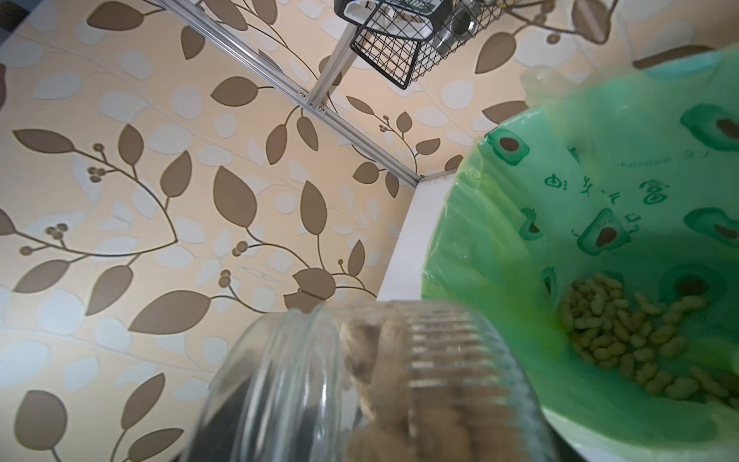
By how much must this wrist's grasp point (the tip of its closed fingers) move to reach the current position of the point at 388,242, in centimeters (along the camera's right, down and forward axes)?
(4.5, 0.1, 80.1)

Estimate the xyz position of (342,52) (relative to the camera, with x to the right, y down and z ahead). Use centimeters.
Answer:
(-6.9, -33.7, 53.9)

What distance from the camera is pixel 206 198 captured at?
655 mm

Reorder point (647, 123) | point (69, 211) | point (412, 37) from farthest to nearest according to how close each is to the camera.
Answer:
point (69, 211) > point (412, 37) > point (647, 123)

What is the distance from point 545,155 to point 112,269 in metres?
0.843

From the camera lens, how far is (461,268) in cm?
27.1

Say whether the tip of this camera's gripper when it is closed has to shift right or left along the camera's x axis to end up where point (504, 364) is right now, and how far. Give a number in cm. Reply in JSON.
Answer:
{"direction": "right", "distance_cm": 2.5}

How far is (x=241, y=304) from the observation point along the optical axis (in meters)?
0.690

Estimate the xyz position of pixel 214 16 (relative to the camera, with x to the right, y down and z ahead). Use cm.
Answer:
(-39.3, -47.5, 62.7)

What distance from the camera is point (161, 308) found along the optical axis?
61.5cm

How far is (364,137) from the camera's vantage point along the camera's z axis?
2.712 feet

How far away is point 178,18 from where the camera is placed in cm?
63.0

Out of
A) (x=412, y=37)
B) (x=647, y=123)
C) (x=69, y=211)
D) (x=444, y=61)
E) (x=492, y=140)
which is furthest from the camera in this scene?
(x=69, y=211)

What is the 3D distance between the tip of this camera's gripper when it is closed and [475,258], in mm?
213

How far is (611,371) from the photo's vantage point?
0.311 metres

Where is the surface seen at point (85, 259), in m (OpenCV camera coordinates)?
(-0.631, 0.067, 0.562)

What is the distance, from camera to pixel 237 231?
68.6 centimetres

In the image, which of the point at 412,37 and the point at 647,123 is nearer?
the point at 647,123

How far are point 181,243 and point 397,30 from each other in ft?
2.128

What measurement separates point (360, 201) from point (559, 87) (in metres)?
0.673

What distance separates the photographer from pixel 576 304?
1.156 feet

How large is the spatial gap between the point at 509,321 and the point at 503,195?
0.135 m

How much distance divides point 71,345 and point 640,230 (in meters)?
1.007

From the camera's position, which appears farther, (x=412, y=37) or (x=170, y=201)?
(x=170, y=201)

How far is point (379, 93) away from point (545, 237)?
48.6cm

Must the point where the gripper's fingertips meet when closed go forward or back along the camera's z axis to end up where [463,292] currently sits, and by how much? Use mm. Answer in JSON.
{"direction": "forward", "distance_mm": 171}

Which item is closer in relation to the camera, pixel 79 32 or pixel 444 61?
pixel 444 61
